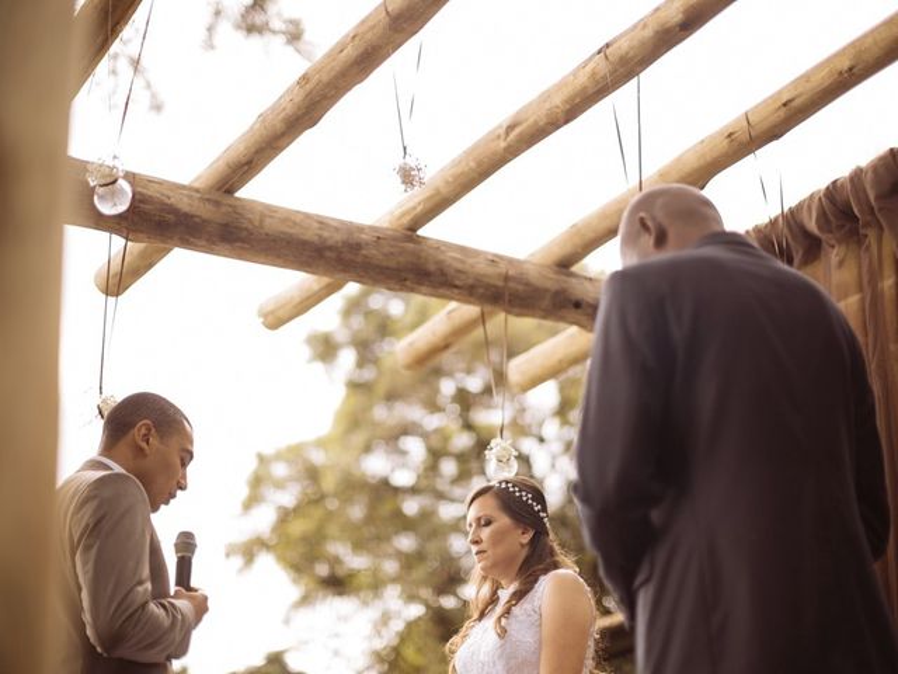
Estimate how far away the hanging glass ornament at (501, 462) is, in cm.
497.3
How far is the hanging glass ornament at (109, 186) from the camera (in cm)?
410.2
